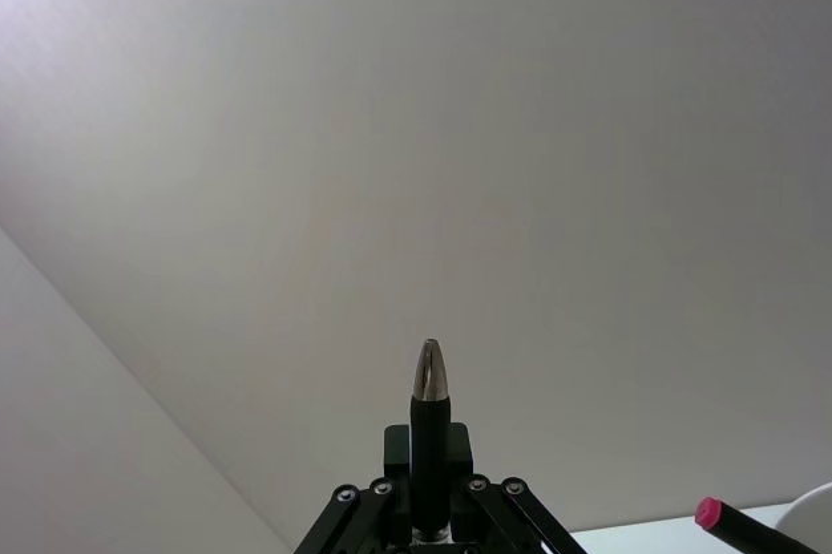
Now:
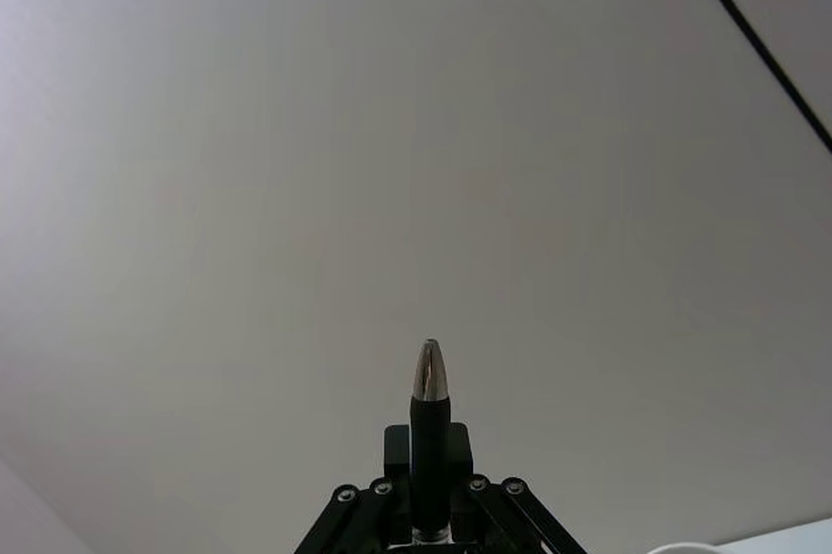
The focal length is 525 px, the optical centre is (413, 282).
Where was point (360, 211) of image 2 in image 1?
[494, 102]
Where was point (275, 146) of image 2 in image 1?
[404, 29]
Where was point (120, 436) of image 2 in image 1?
[225, 344]
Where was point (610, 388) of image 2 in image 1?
[769, 307]
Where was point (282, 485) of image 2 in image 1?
[383, 399]
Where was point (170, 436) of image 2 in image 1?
[274, 345]
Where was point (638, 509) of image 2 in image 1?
[780, 443]
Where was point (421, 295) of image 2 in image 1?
[555, 198]
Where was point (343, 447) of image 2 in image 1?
[450, 362]
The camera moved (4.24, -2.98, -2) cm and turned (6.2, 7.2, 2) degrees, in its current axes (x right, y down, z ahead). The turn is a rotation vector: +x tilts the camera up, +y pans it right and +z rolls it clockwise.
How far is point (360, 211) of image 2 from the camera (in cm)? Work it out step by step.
In image 1: (494, 102)
Lens distortion: small
With the camera's turn undone = (494, 102) rotated by (-6.2, -7.2, -2) degrees = (421, 164)
Disparity in x = 421 - 360 = 61 px
Pixels from centre = 421 - 413 = 8 px
Depth = (focal length · move right - pixels from centre · move ahead) / disparity = (525 · 4.24 - 8 · (-2)) / 61 = (2226 - (-16)) / 61 = 2242 / 61 = 36.8 cm
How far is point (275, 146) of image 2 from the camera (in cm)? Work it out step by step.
In image 1: (404, 29)
Lens distortion: small
With the camera's turn undone = (404, 29) rotated by (-6.2, -7.2, -2) degrees = (332, 95)
Disparity in x = 332 - 275 = 57 px
Pixels from centre = 332 - 413 = -81 px
Depth = (focal length · move right - pixels from centre · move ahead) / disparity = (525 · 4.24 - (-81) · (-2)) / 57 = (2226 - 162) / 57 = 2064 / 57 = 36.2 cm
